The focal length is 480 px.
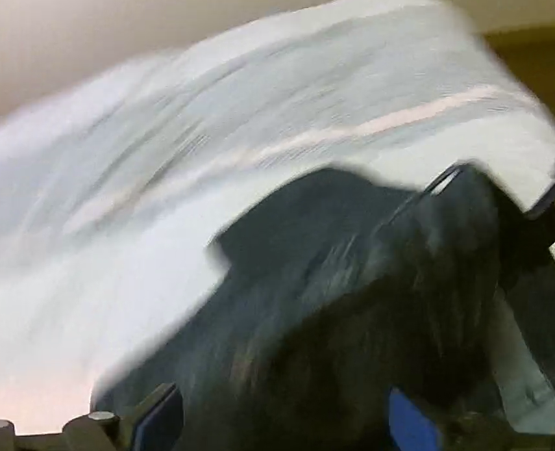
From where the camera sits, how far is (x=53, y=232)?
64.5 centimetres

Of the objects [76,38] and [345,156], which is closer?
[345,156]

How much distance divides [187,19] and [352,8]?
99.2 centimetres

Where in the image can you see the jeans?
(333, 307)

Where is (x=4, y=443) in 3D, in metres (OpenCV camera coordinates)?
(-0.057, 0.042, 0.080)

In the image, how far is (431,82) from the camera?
1.976ft

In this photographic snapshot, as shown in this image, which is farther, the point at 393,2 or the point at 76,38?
the point at 76,38

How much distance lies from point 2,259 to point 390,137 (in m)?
0.576

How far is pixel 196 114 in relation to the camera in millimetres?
739

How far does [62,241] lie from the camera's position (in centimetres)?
62.1

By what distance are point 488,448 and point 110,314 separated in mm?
459

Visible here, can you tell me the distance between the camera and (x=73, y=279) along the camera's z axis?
0.550 metres

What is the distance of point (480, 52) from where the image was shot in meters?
0.626

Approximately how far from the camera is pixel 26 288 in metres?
0.575

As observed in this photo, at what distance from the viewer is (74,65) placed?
1.706 metres

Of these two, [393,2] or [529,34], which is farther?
[529,34]

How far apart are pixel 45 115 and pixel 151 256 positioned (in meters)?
0.642

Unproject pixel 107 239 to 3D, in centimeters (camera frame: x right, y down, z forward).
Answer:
(-21.5, 1.3, 58.7)
